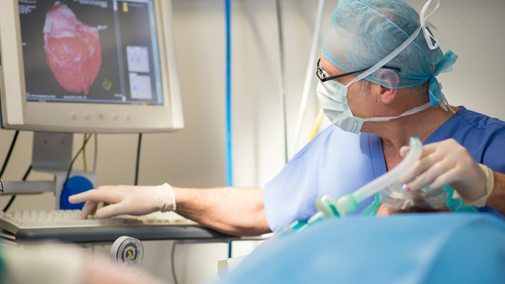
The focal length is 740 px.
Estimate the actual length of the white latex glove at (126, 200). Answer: about 21 centimeters
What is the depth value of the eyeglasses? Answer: about 139 centimeters
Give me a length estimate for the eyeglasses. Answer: about 16 centimeters
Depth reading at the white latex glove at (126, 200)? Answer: about 145 centimeters
